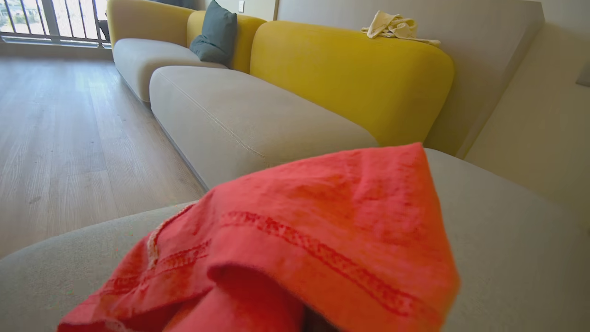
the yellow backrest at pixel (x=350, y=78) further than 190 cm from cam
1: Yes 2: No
2
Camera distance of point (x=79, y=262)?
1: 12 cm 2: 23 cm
2
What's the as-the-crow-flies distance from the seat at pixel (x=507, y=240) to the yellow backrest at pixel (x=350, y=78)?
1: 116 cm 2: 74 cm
2
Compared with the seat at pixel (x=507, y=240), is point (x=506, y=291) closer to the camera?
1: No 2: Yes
2
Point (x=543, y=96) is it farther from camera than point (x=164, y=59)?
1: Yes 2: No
2
